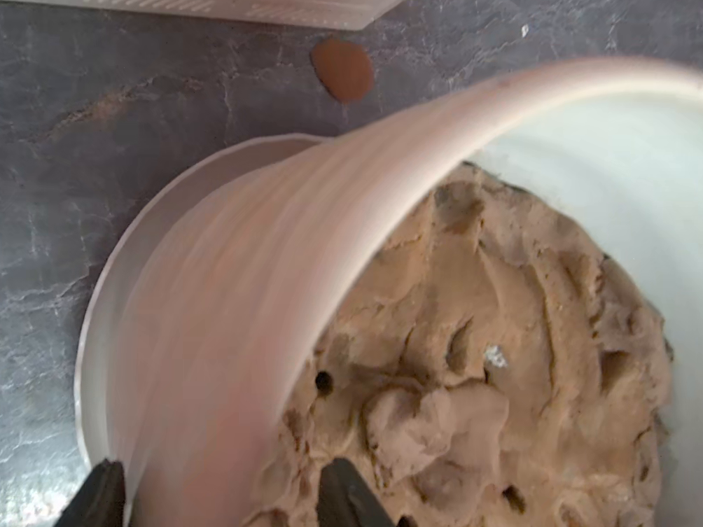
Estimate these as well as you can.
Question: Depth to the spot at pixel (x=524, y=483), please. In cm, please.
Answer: 17.3

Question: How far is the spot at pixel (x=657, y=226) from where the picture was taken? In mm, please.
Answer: 173

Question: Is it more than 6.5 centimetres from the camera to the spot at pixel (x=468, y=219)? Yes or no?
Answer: yes

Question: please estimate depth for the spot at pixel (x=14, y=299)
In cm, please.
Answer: 18.2

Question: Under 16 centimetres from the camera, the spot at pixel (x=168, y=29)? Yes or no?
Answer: no

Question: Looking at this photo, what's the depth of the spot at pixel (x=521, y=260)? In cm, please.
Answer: 16.8

